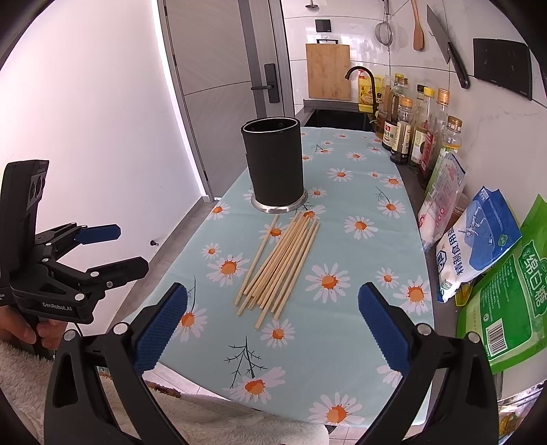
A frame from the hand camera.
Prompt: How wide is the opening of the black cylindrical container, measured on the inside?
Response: About 9.8 centimetres.

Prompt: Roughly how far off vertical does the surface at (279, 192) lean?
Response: About 1°.

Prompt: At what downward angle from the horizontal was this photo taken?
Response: About 41°.

